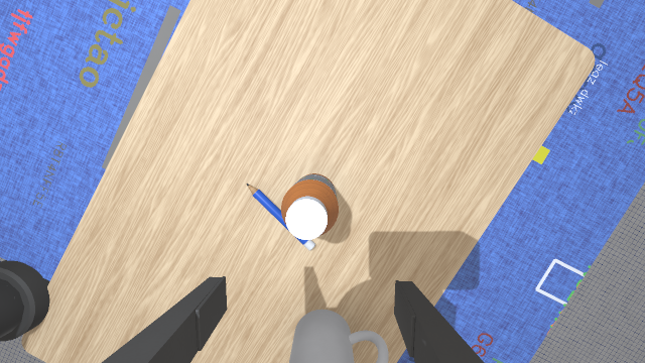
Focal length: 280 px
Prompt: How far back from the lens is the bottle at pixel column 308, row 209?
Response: 8.0 inches

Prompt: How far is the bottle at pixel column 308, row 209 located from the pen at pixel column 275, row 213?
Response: 4.7 inches

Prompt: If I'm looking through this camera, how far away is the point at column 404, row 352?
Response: 13.4 inches

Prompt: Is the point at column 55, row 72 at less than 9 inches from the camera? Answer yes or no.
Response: no

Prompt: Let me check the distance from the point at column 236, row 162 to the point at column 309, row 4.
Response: 7.4 inches

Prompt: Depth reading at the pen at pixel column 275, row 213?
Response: 12.4 inches

